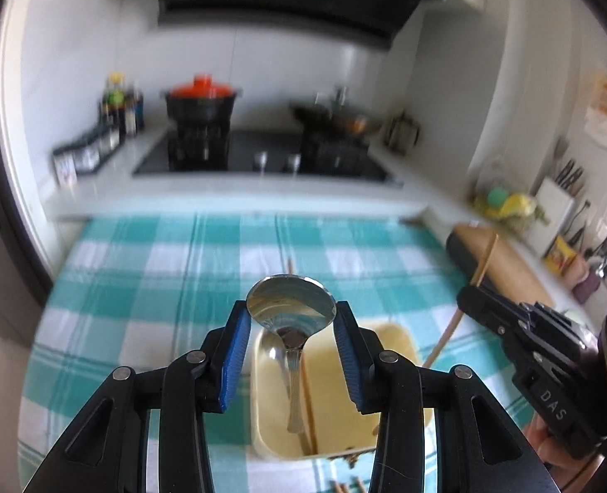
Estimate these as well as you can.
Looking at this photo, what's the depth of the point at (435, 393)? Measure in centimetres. 6.5 centimetres
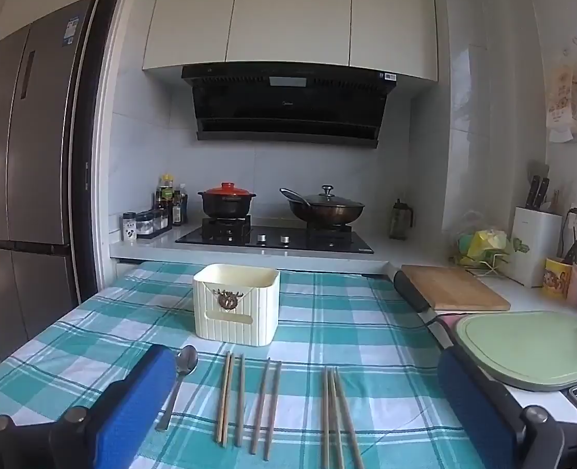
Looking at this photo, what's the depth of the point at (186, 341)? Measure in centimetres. 59.4 centimetres
